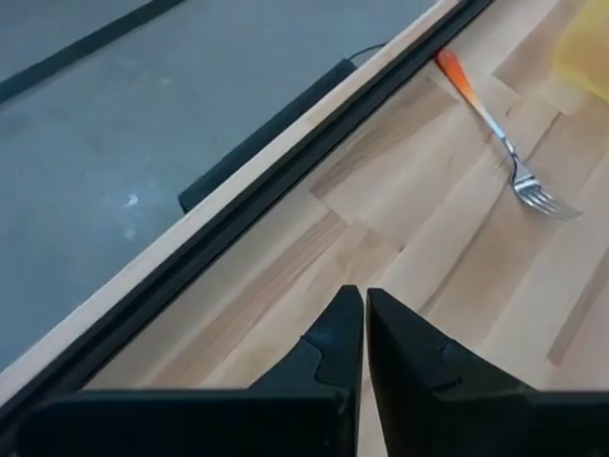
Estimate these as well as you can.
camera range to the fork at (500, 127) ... 37.4 cm
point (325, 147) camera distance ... 33.6 cm
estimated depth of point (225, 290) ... 29.7 cm
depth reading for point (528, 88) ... 39.5 cm
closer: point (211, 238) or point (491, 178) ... point (211, 238)
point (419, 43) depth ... 38.3 cm
